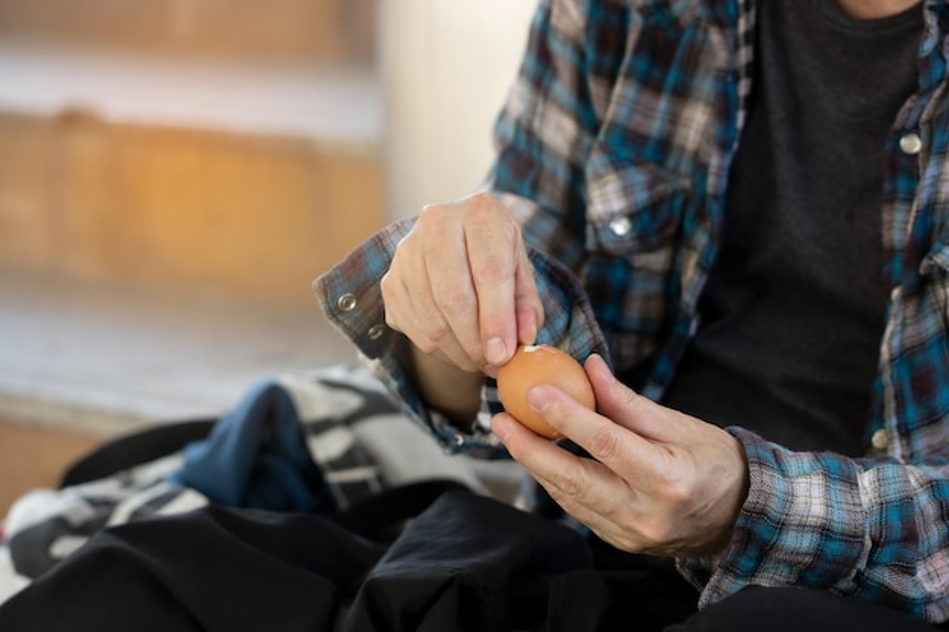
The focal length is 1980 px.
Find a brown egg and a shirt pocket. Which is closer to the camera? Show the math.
Brown egg: at (540, 373), depth ≈ 108.9 cm
Shirt pocket: at (632, 205), depth ≈ 131.5 cm
Compare the depths: 108.9 < 131.5
Closer: brown egg
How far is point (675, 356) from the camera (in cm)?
132.9
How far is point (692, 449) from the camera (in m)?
1.074
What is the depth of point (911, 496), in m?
1.119
